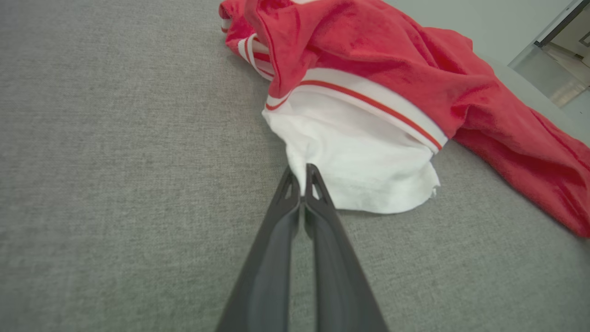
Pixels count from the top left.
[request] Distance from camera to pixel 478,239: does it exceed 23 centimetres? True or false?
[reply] false
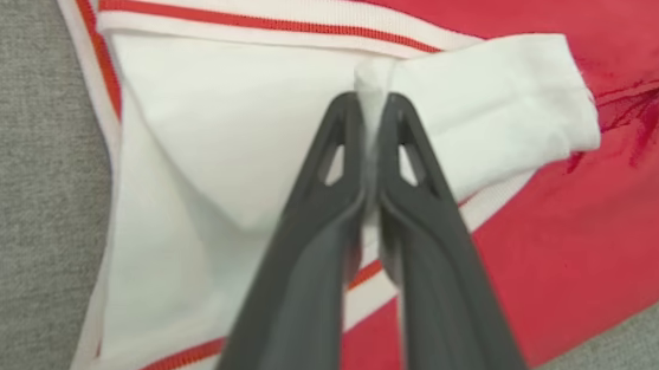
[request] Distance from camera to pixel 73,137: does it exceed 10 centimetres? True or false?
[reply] true
